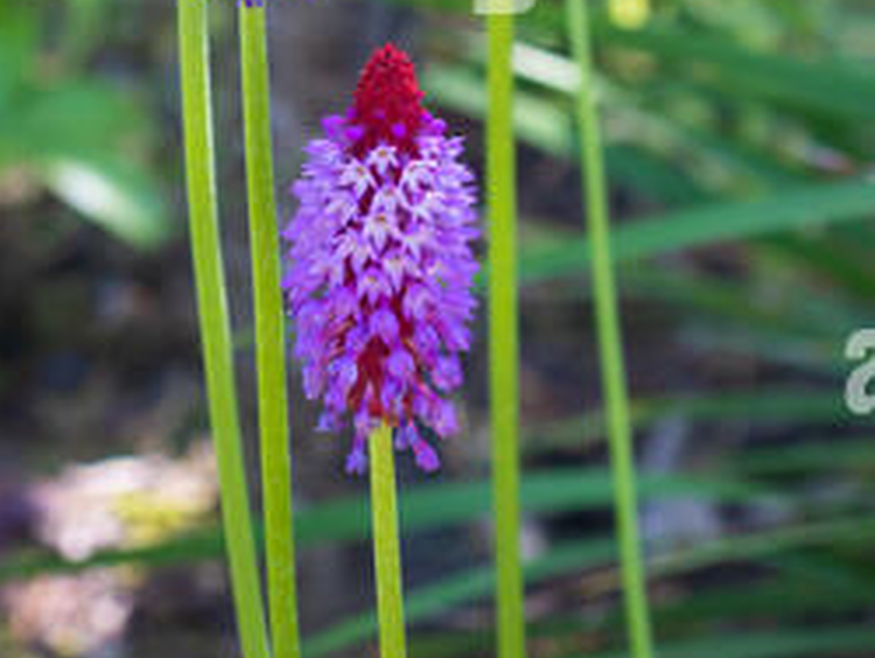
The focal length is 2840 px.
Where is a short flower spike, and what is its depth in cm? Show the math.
Position in the image: (383, 264)
Opposite edges: (362, 467), (386, 47)
Span in the image = √((386 − 362)² + (467 − 47)²) = 421 px
Real span ≈ 7.8 cm
Depth = focal length × real span / span in the image = 2840 × 7.8 / 421 = 52.6 cm
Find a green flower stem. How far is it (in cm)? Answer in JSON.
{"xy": [607, 341], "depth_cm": 68.4}
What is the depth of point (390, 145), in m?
0.525
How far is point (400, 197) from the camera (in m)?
0.524
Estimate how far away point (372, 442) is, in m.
0.538
